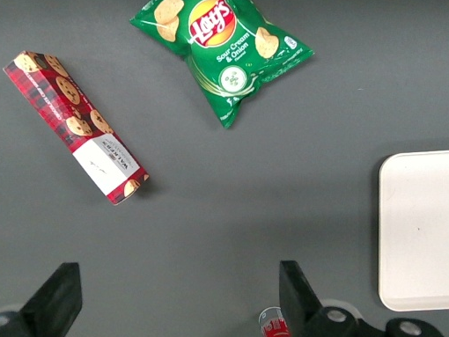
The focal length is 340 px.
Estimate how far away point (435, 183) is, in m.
0.55
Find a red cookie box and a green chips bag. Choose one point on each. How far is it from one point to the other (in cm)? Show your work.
Red cookie box: pixel (77, 127), depth ≈ 46.0 cm
Green chips bag: pixel (223, 26), depth ≈ 44.0 cm
Offset across the image ≈ 23.4 cm
Depth offset = 46.0 - 44.0 = 2.0 cm
Straight-line distance = √(offset across the image² + depth offset²) = √(23.4² + 2.0²) = 23.5 cm
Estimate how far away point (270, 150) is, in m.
0.54
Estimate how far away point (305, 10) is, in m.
0.51
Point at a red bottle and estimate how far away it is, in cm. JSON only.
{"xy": [275, 332], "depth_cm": 52.0}
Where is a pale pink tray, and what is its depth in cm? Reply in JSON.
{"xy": [431, 229], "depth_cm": 55.6}
